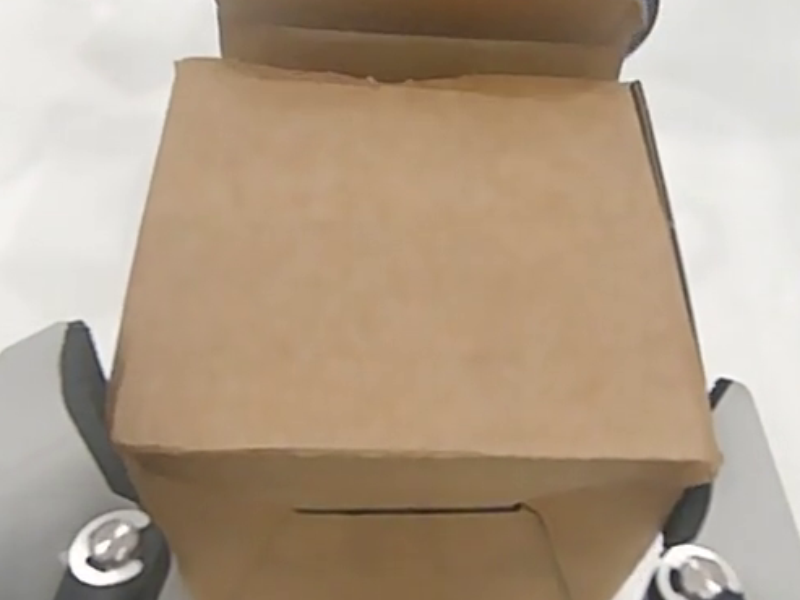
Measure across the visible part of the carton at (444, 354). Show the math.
Real size ≈ 7.7 cm
Edges: (119, 338), (701, 368)
Size in pixels = √((701 − 119)² + (368 − 338)²) = 583 px
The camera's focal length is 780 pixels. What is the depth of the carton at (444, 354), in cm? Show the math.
Distance from the camera = focal length × real size / size in pixels = 780 × 7.7 / 583 = 10.3 cm
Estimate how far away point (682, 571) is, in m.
0.087
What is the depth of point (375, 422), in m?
0.096
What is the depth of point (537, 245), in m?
0.113
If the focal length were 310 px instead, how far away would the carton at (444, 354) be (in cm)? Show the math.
Distance from the camera = focal length × real size / size in pixels = 310 × 7.7 / 583 = 4.1 cm
